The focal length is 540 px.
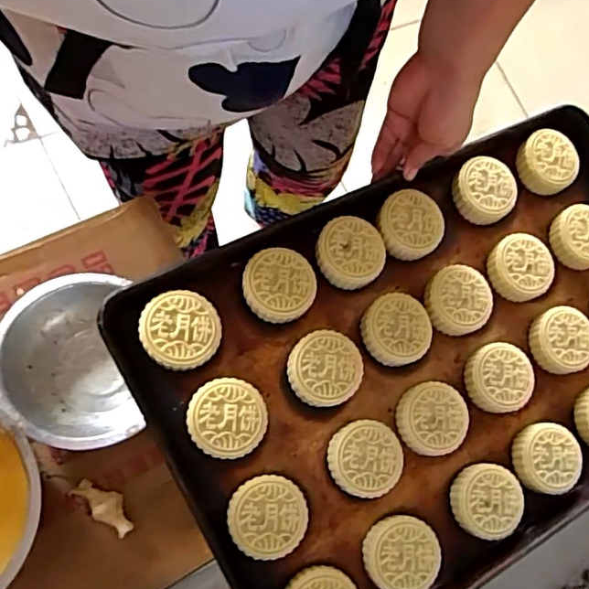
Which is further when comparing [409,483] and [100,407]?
[100,407]

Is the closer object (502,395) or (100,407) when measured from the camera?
(502,395)

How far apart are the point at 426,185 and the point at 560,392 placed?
28.3 centimetres

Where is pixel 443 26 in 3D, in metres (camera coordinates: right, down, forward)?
(0.127, -0.221, 0.478)

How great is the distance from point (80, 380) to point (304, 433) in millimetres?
276

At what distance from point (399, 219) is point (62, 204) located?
1.001 metres

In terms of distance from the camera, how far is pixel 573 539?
1.784 ft

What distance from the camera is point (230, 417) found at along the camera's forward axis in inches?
18.84

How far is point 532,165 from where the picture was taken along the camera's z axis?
2.051 ft

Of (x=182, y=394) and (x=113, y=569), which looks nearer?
(x=182, y=394)

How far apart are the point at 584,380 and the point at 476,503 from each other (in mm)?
199

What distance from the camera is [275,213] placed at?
1150mm

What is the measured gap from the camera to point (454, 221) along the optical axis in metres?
0.623

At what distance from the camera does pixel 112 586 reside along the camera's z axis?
1.804 ft

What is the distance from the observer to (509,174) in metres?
0.609

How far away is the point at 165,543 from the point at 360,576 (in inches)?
8.92

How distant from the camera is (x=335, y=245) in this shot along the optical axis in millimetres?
549

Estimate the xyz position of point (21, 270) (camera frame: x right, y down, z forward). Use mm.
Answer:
(-304, -21, 637)

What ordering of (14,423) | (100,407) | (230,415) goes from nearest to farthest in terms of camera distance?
(230,415), (14,423), (100,407)

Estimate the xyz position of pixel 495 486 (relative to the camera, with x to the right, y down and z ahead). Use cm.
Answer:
(19.9, 19.1, 49.9)

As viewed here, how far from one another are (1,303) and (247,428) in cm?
33.8

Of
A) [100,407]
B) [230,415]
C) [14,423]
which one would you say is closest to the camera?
[230,415]

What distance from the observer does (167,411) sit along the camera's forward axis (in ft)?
1.583
